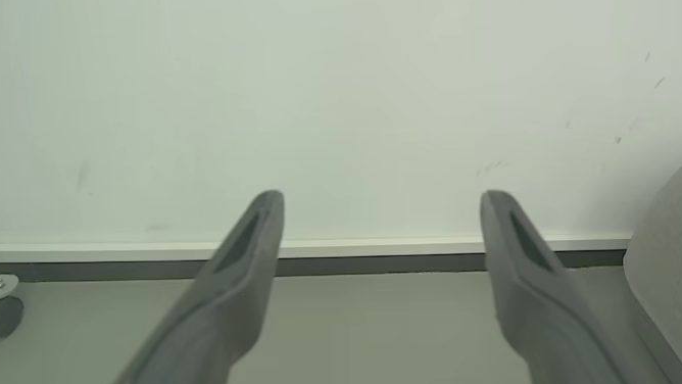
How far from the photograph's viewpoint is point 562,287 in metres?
0.086

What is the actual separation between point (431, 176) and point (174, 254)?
40.7 cm

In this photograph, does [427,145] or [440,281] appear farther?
[440,281]

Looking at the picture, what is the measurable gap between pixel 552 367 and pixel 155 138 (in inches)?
26.04

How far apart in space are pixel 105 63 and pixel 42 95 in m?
0.094

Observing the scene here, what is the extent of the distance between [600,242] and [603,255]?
0.117 feet

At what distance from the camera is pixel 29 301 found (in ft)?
2.446

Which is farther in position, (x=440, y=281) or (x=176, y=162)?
(x=440, y=281)

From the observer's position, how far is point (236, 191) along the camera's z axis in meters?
0.719

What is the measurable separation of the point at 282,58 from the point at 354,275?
37.7 cm

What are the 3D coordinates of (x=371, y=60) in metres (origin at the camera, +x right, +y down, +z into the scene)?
(0.041, -0.168, 0.627)

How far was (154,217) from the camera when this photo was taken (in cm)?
73.5

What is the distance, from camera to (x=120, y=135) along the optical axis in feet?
2.176

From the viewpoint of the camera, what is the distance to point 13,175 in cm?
68.4

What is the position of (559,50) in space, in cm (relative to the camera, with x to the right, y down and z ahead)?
(29.3, -18.9, 62.9)

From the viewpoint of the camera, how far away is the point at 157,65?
2.023ft

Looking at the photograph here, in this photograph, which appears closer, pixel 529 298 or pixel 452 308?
pixel 529 298

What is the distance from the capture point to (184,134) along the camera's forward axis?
668 mm

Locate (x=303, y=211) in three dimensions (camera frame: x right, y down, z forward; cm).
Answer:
(-5.3, 3.0, 74.5)

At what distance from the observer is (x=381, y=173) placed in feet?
2.353

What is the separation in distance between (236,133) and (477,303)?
45.6 centimetres

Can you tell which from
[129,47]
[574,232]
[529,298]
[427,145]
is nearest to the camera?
[529,298]

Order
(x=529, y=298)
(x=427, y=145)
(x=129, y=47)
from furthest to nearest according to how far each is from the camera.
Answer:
(x=427, y=145)
(x=129, y=47)
(x=529, y=298)
